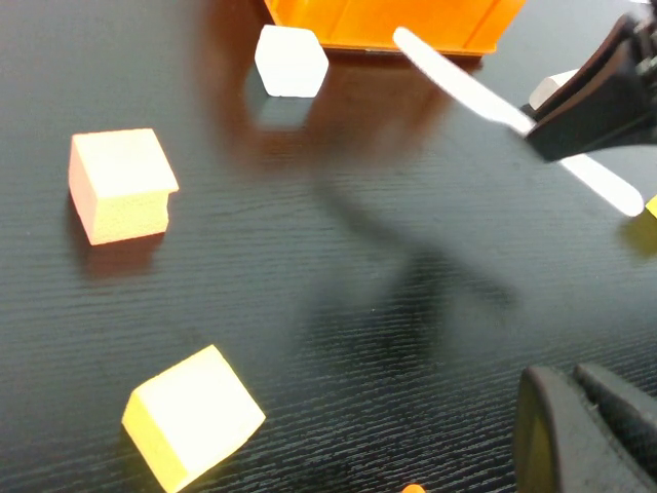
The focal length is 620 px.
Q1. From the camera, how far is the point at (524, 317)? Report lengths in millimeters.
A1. 377

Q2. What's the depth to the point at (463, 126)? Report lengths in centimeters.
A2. 47.0

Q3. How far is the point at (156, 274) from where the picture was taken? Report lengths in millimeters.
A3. 301

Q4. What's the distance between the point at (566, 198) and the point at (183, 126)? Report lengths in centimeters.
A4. 28.2

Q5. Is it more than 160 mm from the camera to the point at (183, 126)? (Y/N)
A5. Y.

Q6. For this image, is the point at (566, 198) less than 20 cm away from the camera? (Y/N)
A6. N.

